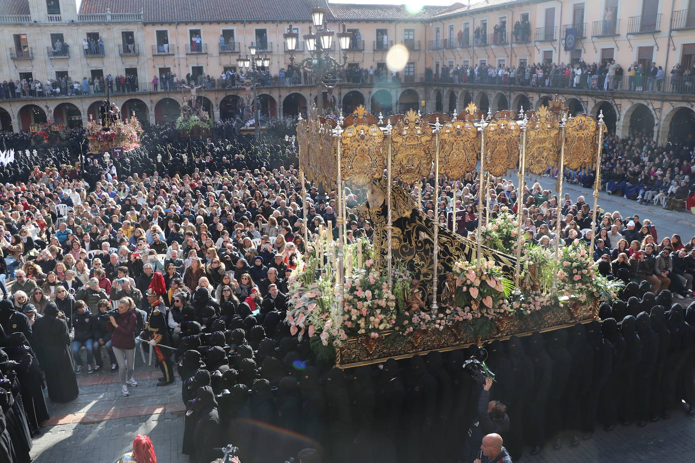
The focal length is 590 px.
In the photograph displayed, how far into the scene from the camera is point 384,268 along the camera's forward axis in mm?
7512

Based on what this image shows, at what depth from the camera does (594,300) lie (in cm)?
774

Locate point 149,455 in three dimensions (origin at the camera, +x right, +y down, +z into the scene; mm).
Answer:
(-1509, 1705, 4477)

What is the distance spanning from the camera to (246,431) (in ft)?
19.4

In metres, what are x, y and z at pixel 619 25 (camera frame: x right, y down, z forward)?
(12.18, -9.23, 26.31)

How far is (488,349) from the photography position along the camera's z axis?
22.5 ft

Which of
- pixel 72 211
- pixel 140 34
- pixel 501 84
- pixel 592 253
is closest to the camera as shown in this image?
pixel 592 253

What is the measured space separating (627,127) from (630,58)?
9.98 feet

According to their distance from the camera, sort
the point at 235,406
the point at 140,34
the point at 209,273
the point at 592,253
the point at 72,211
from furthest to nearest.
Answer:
the point at 140,34, the point at 72,211, the point at 209,273, the point at 592,253, the point at 235,406

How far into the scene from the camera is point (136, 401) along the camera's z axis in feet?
25.7

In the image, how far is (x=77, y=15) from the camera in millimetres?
38656

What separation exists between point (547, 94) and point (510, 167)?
972 inches

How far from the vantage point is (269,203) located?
563 inches

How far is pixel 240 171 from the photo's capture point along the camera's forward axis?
67.7 feet

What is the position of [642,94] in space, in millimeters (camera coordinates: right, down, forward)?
(12036, -5589, 24000)

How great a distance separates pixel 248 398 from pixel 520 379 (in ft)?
9.62

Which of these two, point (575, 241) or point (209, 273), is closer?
point (575, 241)

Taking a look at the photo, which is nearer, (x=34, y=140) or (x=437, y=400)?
(x=437, y=400)

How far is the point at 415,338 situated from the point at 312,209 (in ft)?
23.4

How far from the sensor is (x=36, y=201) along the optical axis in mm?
15688

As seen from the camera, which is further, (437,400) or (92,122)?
(92,122)

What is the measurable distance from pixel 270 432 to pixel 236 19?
40.1m

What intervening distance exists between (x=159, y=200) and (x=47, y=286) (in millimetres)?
5451
